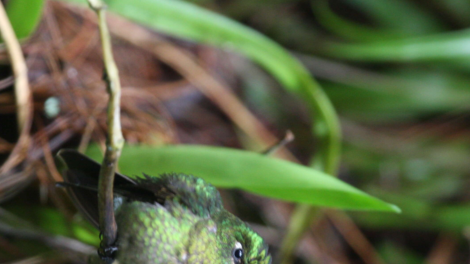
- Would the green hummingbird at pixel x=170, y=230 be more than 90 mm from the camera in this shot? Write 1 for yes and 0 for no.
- 1
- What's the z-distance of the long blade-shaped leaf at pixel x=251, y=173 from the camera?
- approximately 248 mm
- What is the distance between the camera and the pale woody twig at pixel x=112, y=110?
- approximately 180 mm
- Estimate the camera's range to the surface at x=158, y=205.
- approximately 196 mm
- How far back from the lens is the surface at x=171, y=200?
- approximately 197 mm
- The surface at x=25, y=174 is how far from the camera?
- approximately 304 mm
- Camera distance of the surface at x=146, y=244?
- approximately 190 mm
